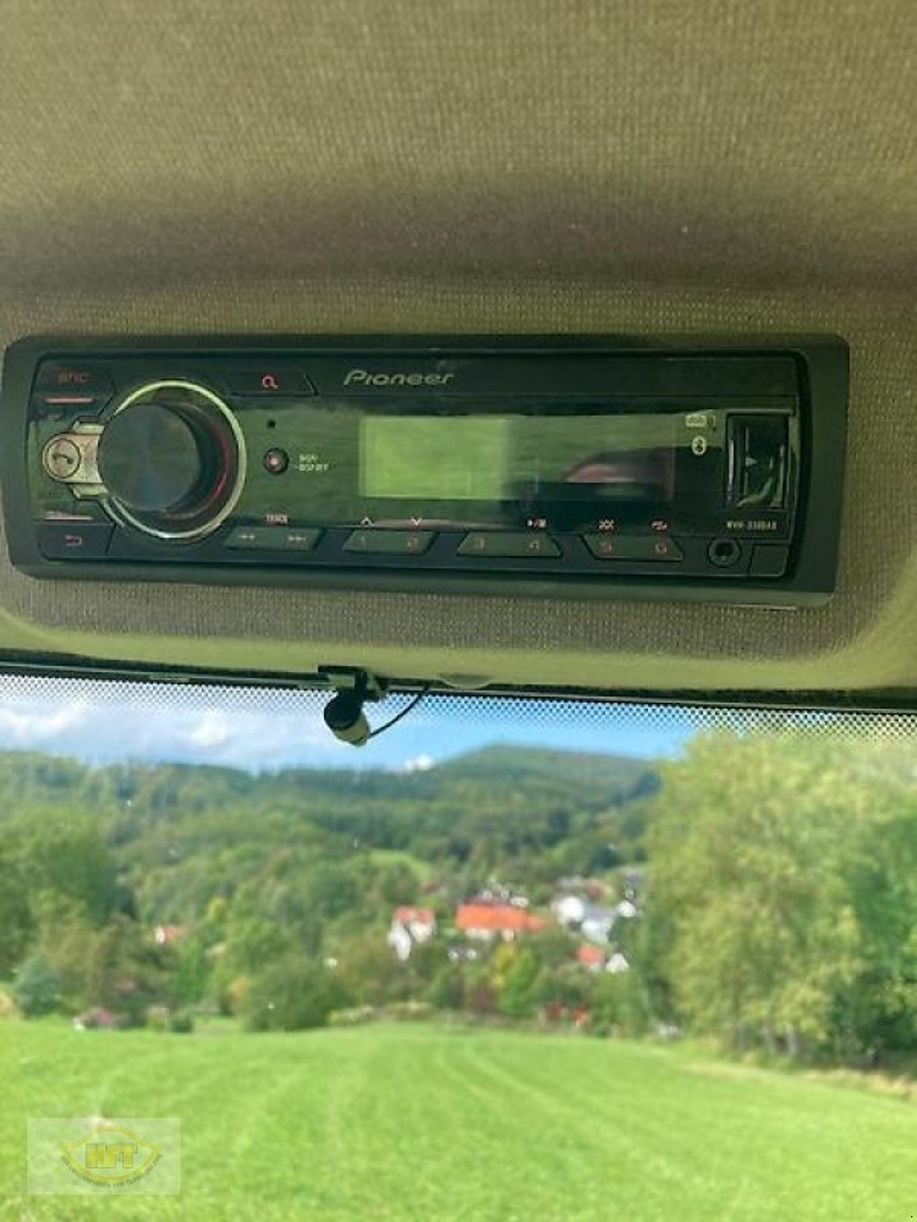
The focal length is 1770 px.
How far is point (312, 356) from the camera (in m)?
0.413
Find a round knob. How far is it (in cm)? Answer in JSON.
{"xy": [171, 460], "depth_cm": 40.6}
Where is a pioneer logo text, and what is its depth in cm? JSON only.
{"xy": [396, 379], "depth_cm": 40.8}
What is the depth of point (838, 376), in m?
0.399
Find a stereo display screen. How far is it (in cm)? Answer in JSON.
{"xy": [518, 459], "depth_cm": 40.2}
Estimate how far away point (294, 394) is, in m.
0.412
